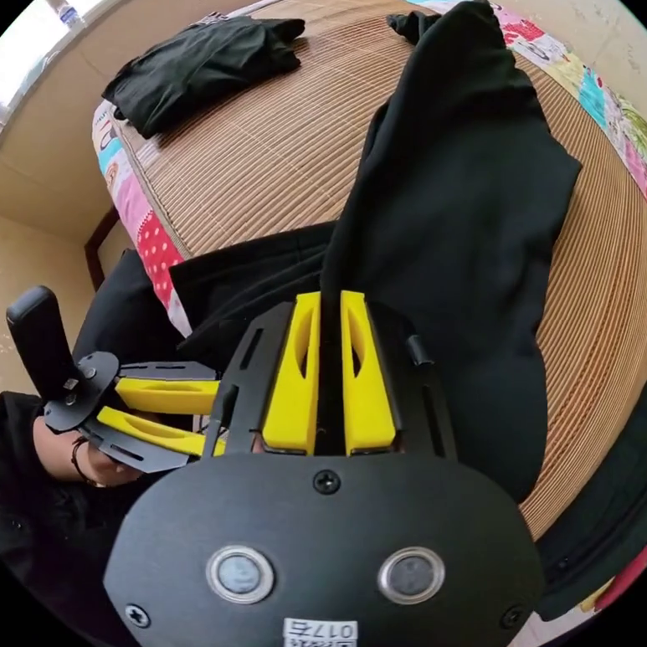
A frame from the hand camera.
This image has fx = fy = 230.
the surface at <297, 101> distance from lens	7 inches
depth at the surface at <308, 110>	7 inches
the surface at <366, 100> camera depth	7 inches
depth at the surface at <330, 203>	7 inches
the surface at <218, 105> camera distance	8 inches
